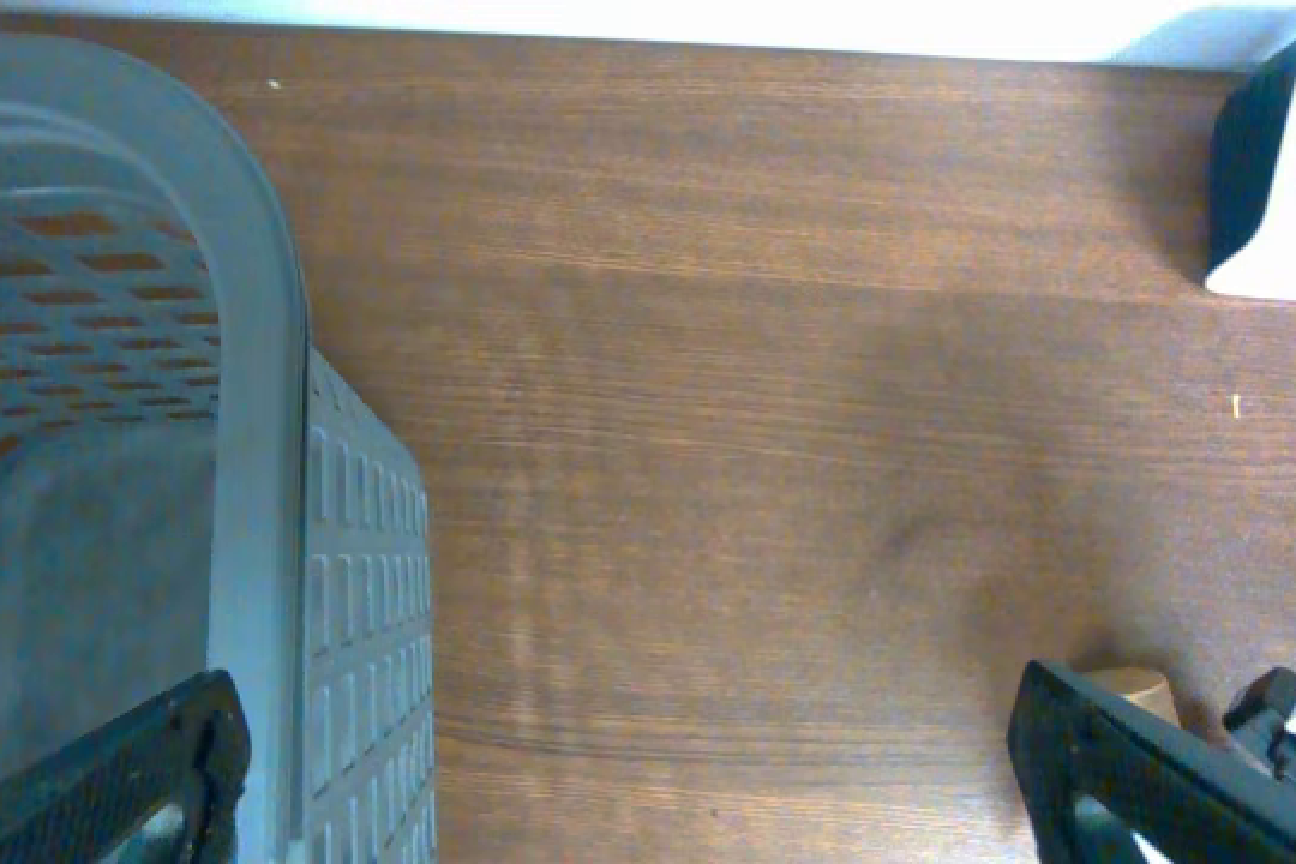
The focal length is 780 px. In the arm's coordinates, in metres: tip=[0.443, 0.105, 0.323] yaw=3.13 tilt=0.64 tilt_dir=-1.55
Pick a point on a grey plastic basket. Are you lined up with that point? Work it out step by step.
Grey plastic basket: pixel (147, 505)
Where the gripper would land if it went straight down: (646, 611)
Offset right in the image ≈ -0.278 m
Offset up in the image ≈ 0.053 m
Image right, in the arm's axes = (cos(yaw), sin(yaw)) = (cos(3.13), sin(3.13)) = (-1.000, 0.012)
Image up, in the arm's axes = (-sin(yaw), cos(yaw)) = (-0.012, -1.000)
Move = offset right * image right + offset up * image up = -0.278 * (-1.000, 0.012) + 0.053 * (-0.012, -1.000) = (0.277, -0.056) m
New position = tip + move = (0.443, 0.105) + (0.277, -0.056) = (0.720, 0.049) m
Length of the move = sqrt(0.277^2 + (-0.056)^2) = 0.283 m
Lined up (within 0.02 m)? 0.283 >= 0.02, so no
